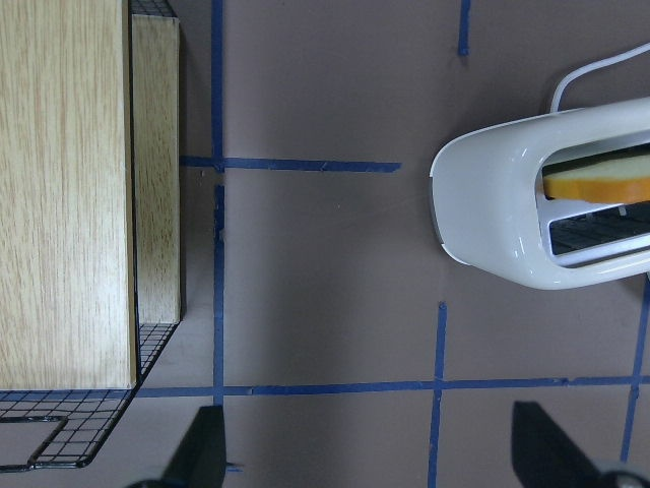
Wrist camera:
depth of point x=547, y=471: 12.1 cm
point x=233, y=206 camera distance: 47.2 cm
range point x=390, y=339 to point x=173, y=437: 25.5 cm
